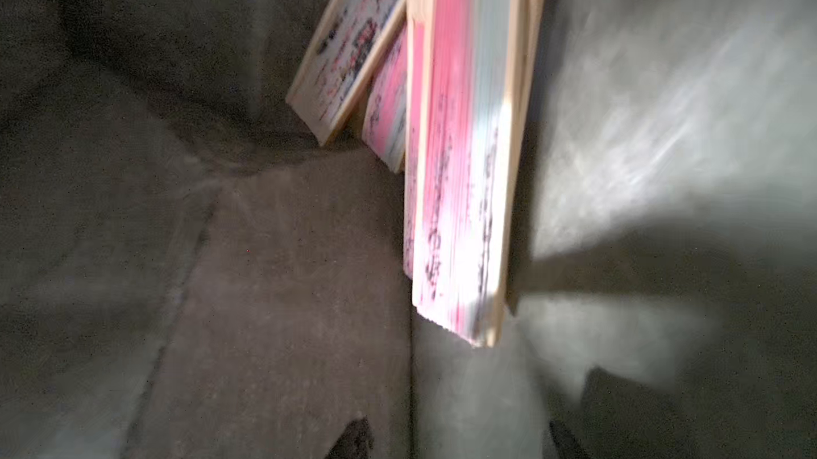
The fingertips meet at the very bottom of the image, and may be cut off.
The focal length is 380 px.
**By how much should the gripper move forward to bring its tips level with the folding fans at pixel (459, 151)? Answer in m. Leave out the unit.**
0.061

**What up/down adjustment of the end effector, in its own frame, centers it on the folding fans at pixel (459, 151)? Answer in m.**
0.051 up

